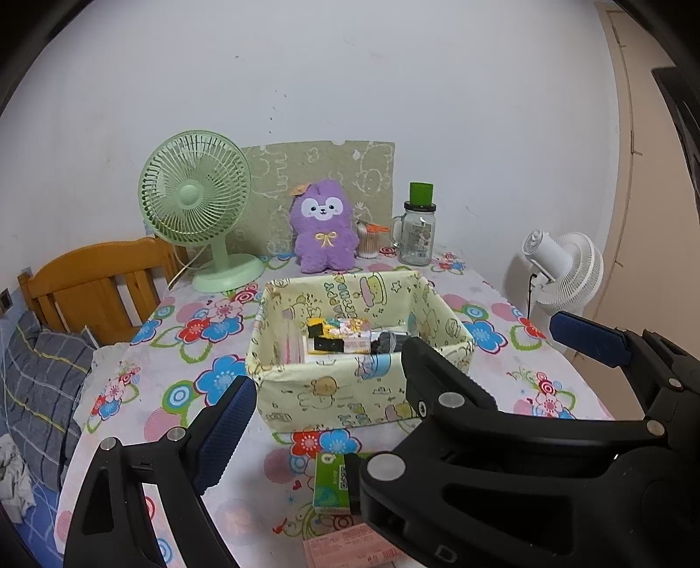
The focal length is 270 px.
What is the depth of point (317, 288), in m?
0.326
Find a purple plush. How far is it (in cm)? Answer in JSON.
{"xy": [324, 227], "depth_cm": 54.6}
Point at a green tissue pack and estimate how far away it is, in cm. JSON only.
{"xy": [333, 481], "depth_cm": 18.3}
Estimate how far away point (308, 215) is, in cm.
55.1
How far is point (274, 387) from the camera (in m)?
0.196
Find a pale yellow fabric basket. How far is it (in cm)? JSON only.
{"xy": [350, 393], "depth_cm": 21.6}
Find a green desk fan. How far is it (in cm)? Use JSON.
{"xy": [197, 209], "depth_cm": 38.2}
